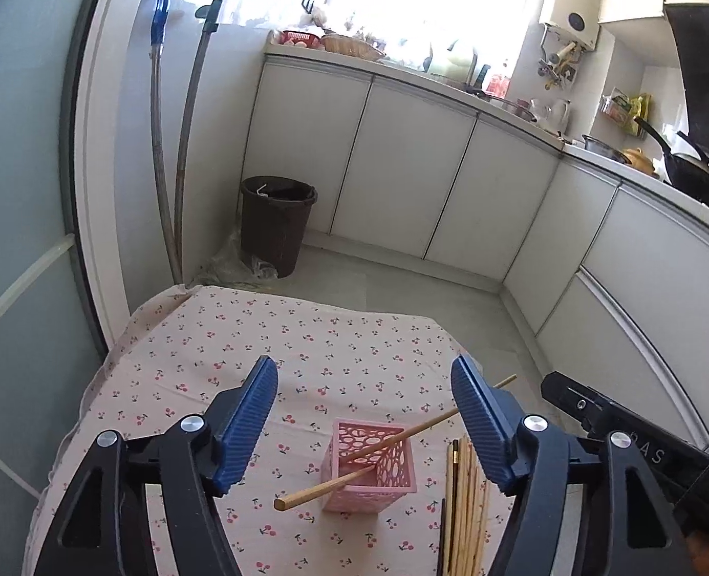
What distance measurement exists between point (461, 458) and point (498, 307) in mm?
1069

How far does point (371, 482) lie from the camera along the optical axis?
31.7cm

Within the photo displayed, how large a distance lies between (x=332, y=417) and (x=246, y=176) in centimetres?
102.3

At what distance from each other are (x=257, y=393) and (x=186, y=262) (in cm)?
89.6

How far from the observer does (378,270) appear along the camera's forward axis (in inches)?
50.90

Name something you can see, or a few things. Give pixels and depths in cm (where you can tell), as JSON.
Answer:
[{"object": "pink holder", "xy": [371, 465]}, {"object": "counter", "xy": [409, 77], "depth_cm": 89.4}, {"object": "loose chopsticks", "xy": [461, 516], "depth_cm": 29.7}]

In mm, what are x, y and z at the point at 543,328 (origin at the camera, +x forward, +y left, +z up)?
(985, -677, -149)

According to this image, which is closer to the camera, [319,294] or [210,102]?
[210,102]

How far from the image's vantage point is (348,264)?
1274 millimetres

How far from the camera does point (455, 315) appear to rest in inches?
46.18

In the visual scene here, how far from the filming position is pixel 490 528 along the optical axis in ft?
0.941

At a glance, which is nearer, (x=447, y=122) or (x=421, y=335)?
(x=421, y=335)

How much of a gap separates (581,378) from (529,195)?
745 mm

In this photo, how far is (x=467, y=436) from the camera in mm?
412

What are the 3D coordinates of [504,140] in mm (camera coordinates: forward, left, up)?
(995, -559, 555)

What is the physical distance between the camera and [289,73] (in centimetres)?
90.9

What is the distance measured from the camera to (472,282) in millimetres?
1355
